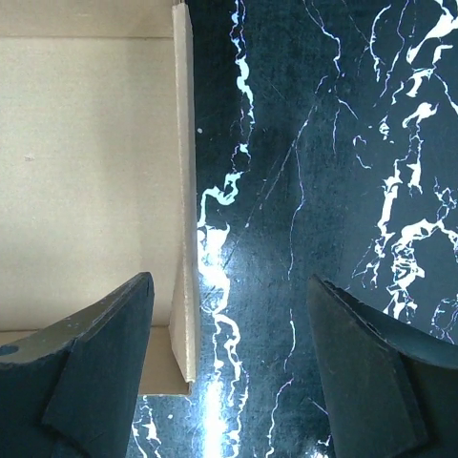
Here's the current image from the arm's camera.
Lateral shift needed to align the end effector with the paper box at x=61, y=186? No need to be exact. 0.10 m left, roughly.
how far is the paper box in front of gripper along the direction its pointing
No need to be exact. About 0.08 m along the axis.
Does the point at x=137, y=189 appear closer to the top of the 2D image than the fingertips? Yes.
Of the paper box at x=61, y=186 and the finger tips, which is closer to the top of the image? The paper box at x=61, y=186 is nearer the top of the image than the finger tips.
